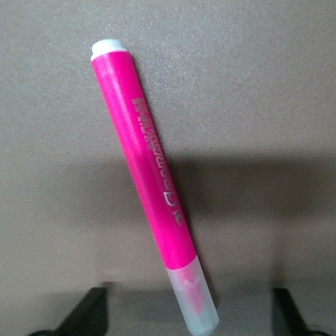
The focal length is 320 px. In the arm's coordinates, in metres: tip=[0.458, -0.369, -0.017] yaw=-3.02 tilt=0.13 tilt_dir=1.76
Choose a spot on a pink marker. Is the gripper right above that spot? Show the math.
Pink marker: pixel (153, 199)
Where the gripper would land: (189, 299)
Gap right in the image ≈ -0.011 m
Gap up in the image ≈ 0.060 m
Image right, in the arm's axes = (cos(yaw), sin(yaw)) = (cos(-3.02), sin(-3.02)) = (-0.993, -0.121)
Image up, in the arm's axes = (-sin(yaw), cos(yaw)) = (0.121, -0.993)
Move = gap right × image right + gap up × image up = -0.011 × (-0.993, -0.121) + 0.060 × (0.121, -0.993) = (0.018, -0.058) m
New position = tip + move = (0.458, -0.369) + (0.018, -0.058) = (0.476, -0.427) m
Distance to move = √(0.018² + (-0.058)²) = 0.061 m
Lined up (within 0.02 m)? 0.061 ≥ 0.02, so no
